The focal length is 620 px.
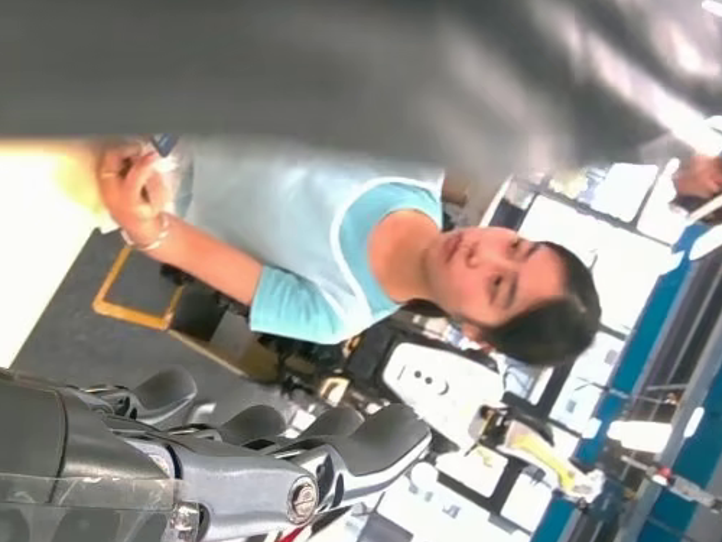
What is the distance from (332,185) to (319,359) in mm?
1352

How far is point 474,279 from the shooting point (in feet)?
2.900

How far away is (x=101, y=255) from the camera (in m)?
2.069

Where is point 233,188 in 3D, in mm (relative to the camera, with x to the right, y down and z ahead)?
(-214, -137, 1016)

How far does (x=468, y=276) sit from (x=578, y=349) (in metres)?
0.173

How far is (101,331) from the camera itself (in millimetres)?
2270

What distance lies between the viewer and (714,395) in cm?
435.3

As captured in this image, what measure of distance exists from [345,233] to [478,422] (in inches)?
54.79

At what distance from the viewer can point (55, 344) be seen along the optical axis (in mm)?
2026

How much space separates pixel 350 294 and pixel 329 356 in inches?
51.11

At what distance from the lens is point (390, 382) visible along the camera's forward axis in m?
2.135

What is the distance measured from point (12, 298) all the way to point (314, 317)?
482 millimetres

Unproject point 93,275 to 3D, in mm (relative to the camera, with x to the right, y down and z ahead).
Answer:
(-938, 16, 2068)

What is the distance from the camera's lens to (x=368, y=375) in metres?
2.163

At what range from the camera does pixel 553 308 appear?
2.828 feet

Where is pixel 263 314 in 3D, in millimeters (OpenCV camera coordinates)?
(-153, 67, 960)

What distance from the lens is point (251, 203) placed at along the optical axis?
1.004 meters

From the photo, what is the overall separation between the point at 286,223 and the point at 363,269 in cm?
14.1
